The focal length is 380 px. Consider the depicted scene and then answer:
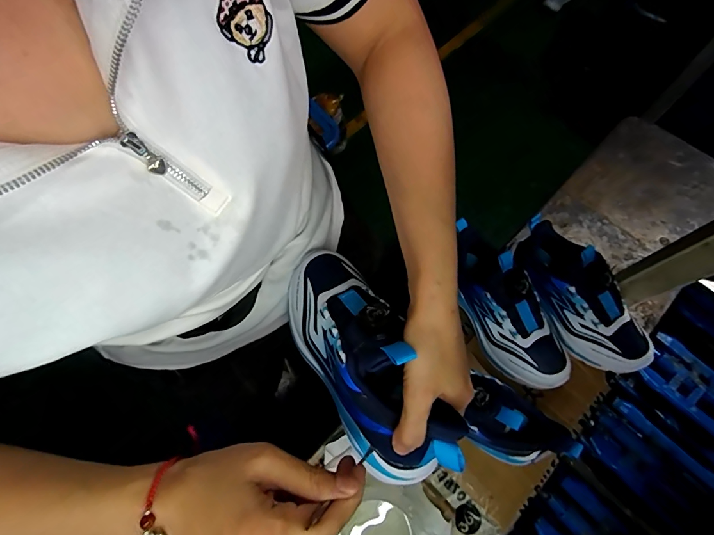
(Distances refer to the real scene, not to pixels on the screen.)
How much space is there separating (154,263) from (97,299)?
0.03 metres

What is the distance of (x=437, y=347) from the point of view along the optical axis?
258 mm

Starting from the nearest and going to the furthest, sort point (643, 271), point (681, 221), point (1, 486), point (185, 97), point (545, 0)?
point (185, 97), point (1, 486), point (643, 271), point (681, 221), point (545, 0)

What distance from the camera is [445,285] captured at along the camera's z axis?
0.27m

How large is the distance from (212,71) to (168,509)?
0.24 m

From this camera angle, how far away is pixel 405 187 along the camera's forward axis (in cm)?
27.9

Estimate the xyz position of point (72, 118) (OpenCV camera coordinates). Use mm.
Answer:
(-119, -62, 157)

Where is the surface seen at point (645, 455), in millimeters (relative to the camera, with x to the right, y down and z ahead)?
(406, 265, 532)

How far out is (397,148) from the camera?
283 millimetres

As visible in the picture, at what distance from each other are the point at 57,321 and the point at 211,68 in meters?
0.14

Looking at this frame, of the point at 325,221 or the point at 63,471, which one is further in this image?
the point at 325,221

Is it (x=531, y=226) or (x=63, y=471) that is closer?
(x=63, y=471)

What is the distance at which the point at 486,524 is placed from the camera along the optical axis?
47.0 cm

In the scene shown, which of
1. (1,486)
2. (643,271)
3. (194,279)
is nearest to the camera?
(194,279)

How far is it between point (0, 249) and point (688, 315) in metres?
0.85

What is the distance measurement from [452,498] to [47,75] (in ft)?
1.82

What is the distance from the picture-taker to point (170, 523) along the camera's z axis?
21.5cm

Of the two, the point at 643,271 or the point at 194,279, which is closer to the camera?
the point at 194,279

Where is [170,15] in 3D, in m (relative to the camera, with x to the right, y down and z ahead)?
(-0.082, -0.110, 0.164)

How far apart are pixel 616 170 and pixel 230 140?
28.15 inches

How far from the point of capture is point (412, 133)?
0.28 m

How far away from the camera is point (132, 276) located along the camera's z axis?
185 mm

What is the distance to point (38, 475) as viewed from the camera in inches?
9.52
